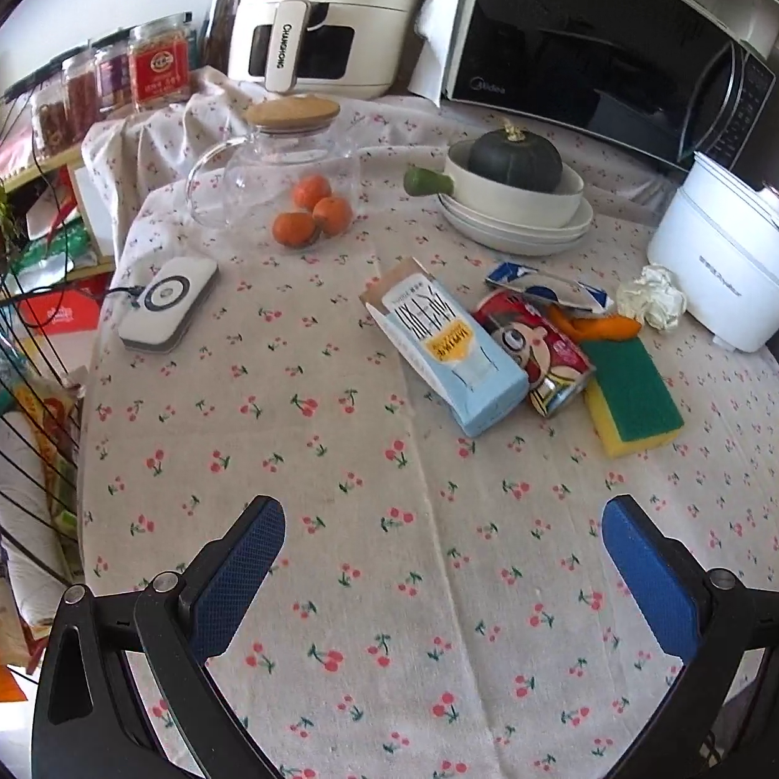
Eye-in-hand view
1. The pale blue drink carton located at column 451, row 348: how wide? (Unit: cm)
4.7
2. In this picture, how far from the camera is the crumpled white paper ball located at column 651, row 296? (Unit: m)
0.345
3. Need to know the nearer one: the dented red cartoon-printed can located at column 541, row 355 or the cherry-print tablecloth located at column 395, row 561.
cherry-print tablecloth
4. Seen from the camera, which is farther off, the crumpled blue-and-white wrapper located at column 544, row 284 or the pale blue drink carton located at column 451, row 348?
crumpled blue-and-white wrapper
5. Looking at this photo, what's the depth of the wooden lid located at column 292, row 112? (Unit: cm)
23.9
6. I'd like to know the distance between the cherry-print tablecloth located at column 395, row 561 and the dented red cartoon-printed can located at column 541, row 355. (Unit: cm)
15.3
